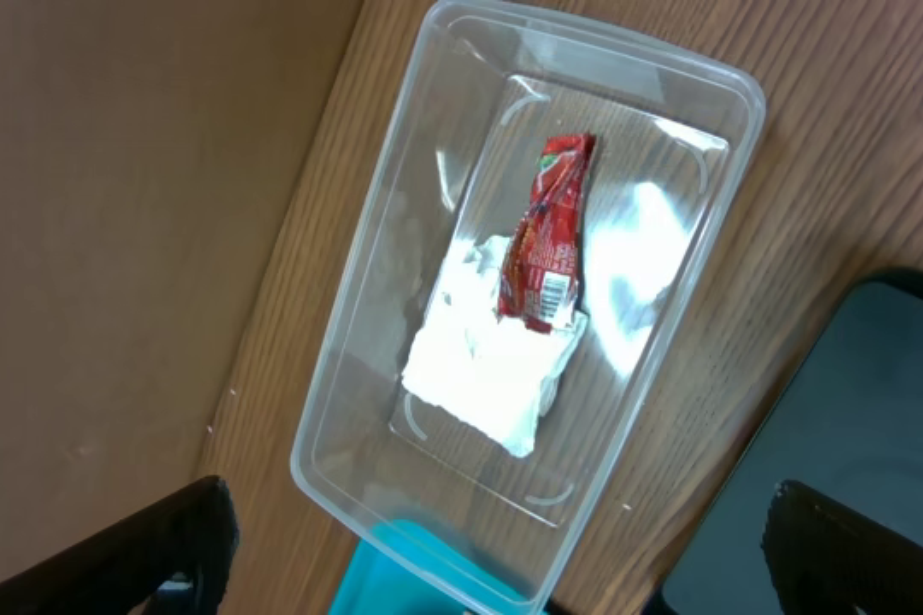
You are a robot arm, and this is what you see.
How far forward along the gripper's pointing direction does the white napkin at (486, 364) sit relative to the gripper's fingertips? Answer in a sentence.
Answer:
The forward distance from the fingertips along the tool axis to the white napkin at (486, 364) is 27.6 centimeters.
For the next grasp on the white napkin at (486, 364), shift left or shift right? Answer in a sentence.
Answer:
Aligning the TCP with the white napkin at (486, 364) requires a shift to the left.
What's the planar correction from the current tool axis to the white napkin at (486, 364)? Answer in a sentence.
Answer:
To line the gripper up with the white napkin at (486, 364) in its own frame, it should move 1.0 centimeters left and 13.5 centimeters down.
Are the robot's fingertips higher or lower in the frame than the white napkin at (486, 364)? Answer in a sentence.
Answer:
The robot's fingertips are lower in the frame.
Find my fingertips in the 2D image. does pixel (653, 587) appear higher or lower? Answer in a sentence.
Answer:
In the 2D image, pixel (653, 587) appears lower than the fingertips.
